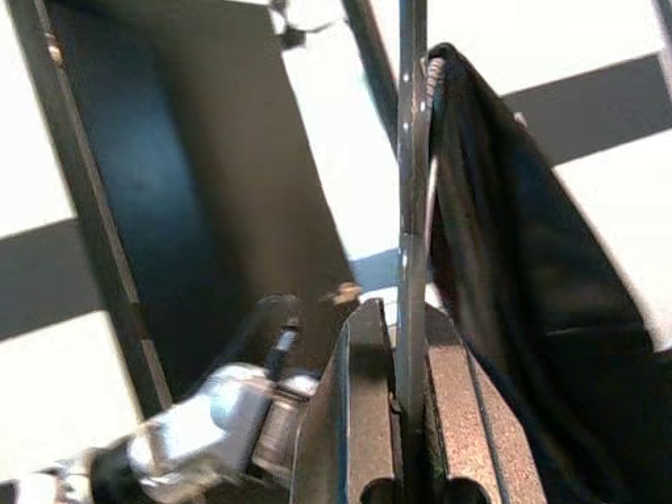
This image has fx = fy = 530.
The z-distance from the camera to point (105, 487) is 15.3 inches.
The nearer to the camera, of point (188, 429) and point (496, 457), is point (496, 457).
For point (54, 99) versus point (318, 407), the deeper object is point (54, 99).
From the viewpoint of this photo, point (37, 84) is 43.1 inches away.
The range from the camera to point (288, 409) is 13.9 inches.
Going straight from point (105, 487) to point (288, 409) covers 6.1 inches.
